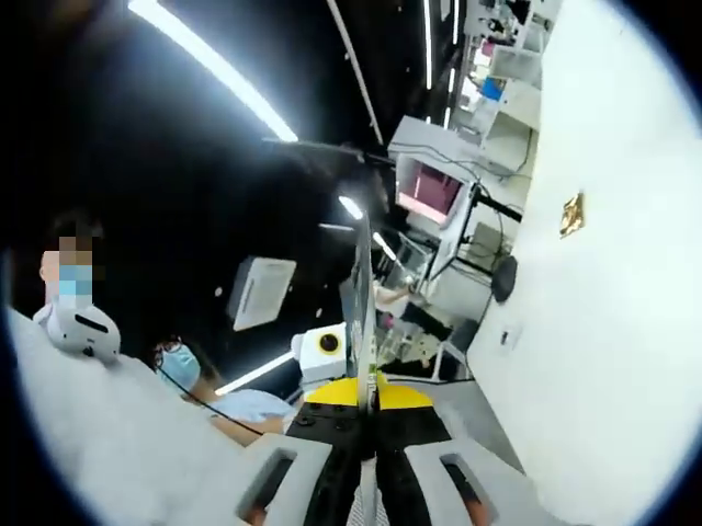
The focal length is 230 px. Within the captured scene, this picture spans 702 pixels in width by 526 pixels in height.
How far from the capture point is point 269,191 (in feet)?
7.62

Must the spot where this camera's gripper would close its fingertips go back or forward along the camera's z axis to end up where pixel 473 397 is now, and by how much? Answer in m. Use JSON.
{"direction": "forward", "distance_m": 0.172}

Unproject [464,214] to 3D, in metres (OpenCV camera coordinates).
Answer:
(0.265, -0.163, 0.571)

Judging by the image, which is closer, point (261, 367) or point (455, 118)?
point (261, 367)

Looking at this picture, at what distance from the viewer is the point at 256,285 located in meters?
2.47

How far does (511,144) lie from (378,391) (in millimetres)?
3746

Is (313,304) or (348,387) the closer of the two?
(348,387)

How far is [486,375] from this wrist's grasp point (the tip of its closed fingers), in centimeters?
27.7

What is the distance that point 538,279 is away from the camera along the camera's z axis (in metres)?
0.28

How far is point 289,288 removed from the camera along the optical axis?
3.48 meters

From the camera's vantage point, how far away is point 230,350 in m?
2.73

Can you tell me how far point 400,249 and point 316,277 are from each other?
2.29m

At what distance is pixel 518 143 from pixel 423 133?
192.0cm

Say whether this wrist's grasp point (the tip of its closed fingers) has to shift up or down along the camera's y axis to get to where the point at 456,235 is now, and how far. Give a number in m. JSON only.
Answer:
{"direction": "up", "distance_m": 0.161}

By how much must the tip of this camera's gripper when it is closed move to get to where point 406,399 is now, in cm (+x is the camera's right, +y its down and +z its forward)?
(0.6, -0.3, -4.2)

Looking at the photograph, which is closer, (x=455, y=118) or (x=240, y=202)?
(x=240, y=202)

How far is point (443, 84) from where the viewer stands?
12.785ft

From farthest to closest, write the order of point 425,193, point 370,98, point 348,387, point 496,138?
point 370,98 → point 496,138 → point 425,193 → point 348,387

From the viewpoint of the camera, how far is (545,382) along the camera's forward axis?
0.16 m

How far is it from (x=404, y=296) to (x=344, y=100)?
2807 mm

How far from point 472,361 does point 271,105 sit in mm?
2163

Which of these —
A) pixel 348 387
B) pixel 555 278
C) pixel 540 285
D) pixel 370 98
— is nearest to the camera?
pixel 348 387

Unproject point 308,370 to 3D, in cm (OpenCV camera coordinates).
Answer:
(-6.2, 10.5, 23.2)

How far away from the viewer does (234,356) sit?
9.289 feet

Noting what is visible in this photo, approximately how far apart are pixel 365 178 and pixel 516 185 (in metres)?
3.21

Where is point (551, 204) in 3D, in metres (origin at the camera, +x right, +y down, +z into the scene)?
(0.325, -0.124, 0.298)

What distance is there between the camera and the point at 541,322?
227 millimetres
